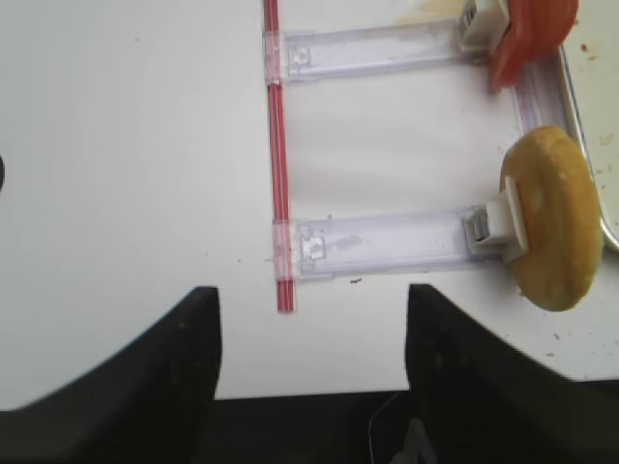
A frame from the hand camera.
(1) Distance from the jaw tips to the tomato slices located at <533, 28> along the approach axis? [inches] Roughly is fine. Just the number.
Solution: 8
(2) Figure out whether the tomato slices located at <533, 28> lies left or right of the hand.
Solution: right
